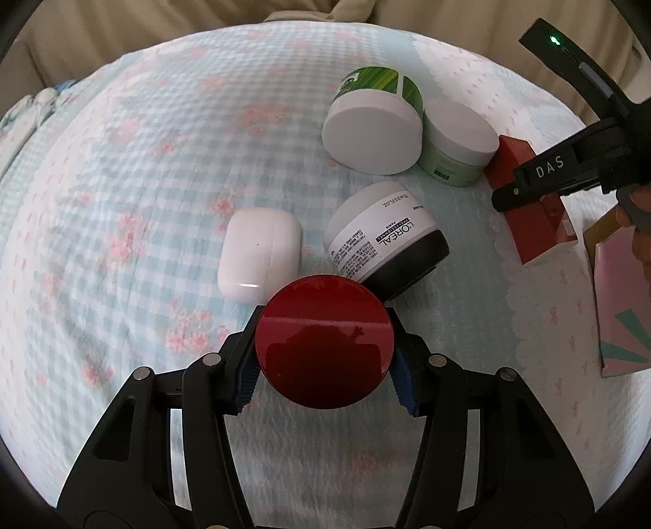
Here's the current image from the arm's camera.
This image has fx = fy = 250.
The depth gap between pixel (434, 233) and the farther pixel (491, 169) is 72 mm.
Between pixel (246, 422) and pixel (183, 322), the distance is 66 mm.
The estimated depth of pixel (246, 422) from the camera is 106 mm.
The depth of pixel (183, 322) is 122 mm.
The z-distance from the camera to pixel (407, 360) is 77 mm.
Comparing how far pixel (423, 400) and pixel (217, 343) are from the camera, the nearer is pixel (423, 400).
